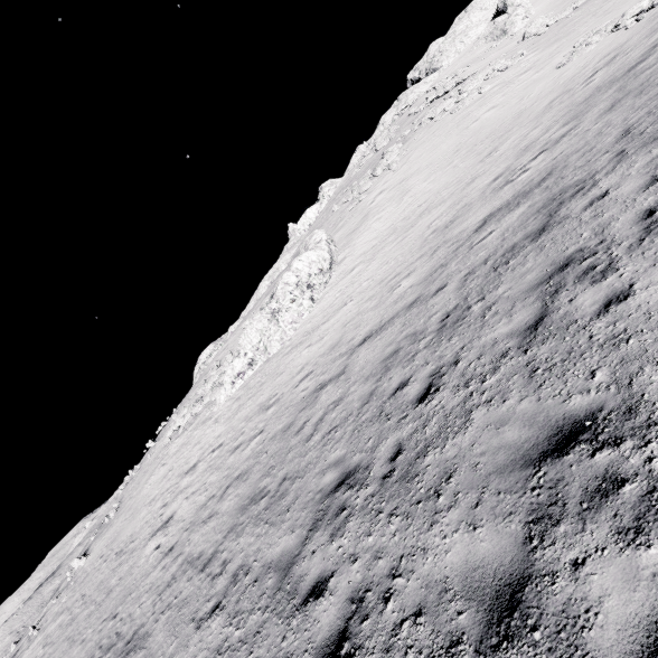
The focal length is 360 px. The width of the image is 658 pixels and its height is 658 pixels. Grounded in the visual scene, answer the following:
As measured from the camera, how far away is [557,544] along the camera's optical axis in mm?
3128

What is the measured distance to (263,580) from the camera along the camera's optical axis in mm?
6430

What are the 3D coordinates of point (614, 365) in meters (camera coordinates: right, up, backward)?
(3.28, -0.42, -4.12)

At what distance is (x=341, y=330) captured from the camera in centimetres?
1541

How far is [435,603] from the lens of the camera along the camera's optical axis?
3586mm

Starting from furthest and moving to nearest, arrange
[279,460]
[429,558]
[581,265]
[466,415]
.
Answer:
[279,460] → [581,265] → [466,415] → [429,558]

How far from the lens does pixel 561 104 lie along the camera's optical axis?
1700cm

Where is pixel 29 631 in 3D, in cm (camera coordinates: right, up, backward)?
(-1768, -1788, -2102)

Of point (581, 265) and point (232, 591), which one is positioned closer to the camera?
point (581, 265)

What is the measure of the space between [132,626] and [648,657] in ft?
40.3

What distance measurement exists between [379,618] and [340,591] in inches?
35.7

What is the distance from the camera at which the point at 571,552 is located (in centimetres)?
301

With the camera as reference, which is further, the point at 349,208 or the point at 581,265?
the point at 349,208

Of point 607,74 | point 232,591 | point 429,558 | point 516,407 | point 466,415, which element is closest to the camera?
point 429,558

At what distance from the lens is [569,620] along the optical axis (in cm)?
268

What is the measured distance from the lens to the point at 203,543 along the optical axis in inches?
403

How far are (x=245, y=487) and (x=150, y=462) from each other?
59.8 ft

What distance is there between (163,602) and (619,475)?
1094cm

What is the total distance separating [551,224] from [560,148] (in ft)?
21.5

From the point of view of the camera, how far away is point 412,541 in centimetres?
442

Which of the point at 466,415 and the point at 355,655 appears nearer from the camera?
the point at 355,655

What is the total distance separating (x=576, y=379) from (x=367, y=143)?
72.4 meters

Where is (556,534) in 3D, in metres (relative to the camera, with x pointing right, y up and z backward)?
(2.03, -1.83, -3.20)
